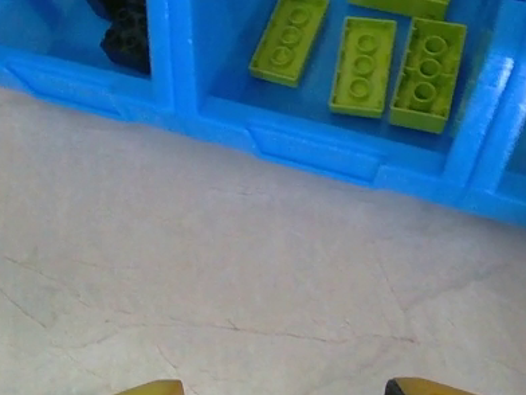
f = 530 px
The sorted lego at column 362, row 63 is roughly 1.2 inches across.
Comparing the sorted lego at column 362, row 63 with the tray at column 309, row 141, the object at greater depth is the sorted lego.
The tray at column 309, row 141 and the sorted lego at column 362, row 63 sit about 3.5 inches from each other.
